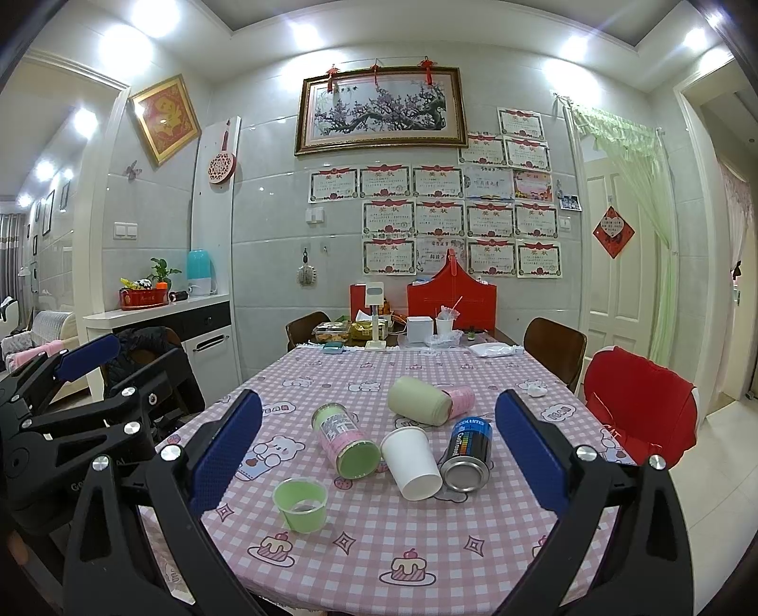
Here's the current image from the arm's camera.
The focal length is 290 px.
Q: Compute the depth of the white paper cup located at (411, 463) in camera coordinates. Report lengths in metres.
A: 0.324
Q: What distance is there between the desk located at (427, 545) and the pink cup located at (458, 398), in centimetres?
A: 30.7
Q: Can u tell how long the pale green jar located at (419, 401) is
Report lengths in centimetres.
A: 12.2
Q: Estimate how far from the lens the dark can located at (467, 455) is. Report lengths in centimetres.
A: 31.5
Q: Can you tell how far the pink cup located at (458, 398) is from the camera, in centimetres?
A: 51.4
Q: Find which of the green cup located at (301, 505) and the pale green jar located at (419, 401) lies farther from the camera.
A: pale green jar
